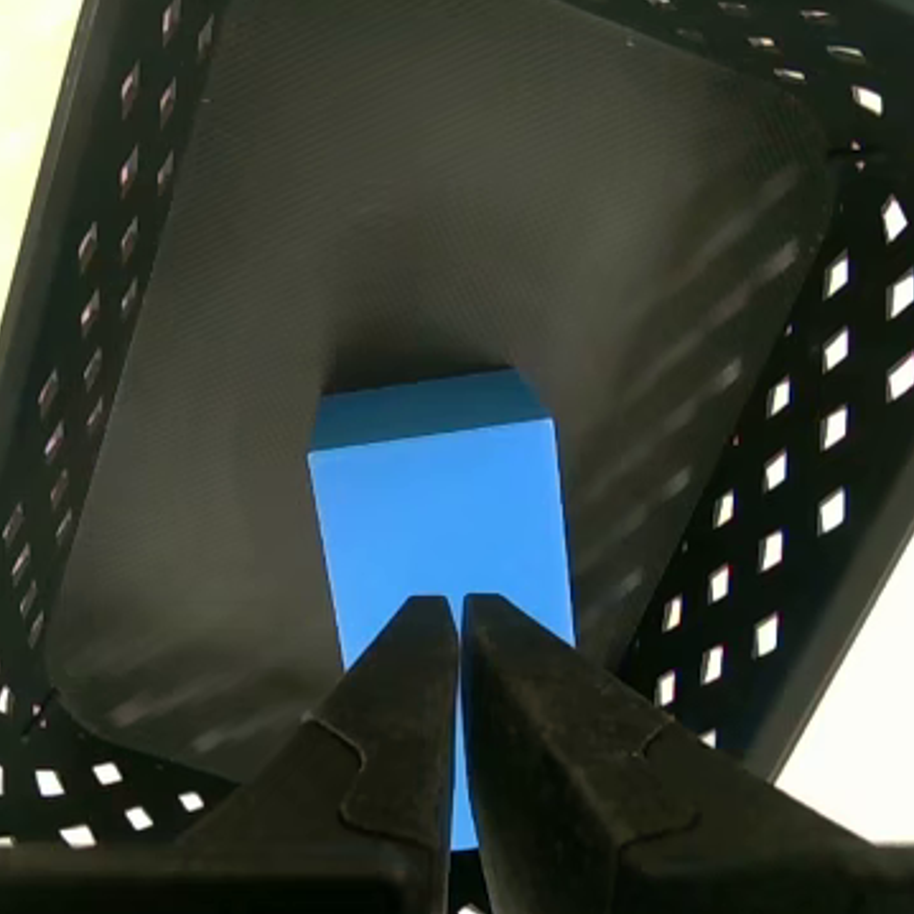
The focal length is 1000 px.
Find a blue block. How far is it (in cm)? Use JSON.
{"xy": [434, 474], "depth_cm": 16.1}
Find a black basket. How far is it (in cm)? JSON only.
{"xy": [581, 120], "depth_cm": 18.7}
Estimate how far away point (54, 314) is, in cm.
14.7
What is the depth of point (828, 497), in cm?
16.5
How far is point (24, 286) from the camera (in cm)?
13.9
